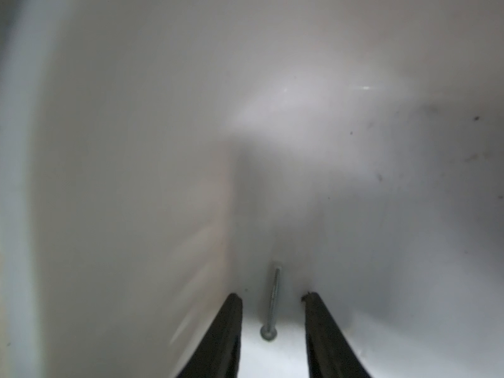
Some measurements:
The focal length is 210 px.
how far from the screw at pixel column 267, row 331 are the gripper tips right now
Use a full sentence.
Measured at the fingertips, my distance to the screw at pixel column 267, row 331 is 1.5 centimeters.
